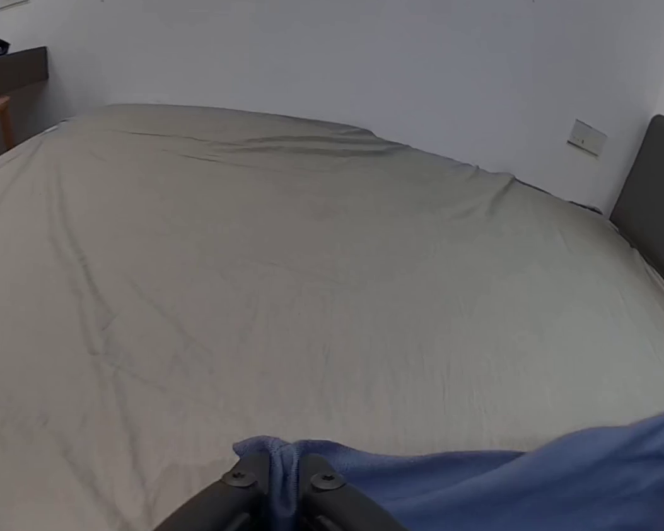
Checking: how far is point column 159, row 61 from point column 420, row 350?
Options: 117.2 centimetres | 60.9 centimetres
117.2 centimetres
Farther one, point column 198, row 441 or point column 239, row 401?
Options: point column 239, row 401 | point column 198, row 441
point column 239, row 401
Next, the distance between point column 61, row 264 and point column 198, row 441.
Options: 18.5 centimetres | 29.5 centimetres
29.5 centimetres
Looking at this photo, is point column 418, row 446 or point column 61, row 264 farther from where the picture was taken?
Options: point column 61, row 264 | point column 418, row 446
point column 61, row 264
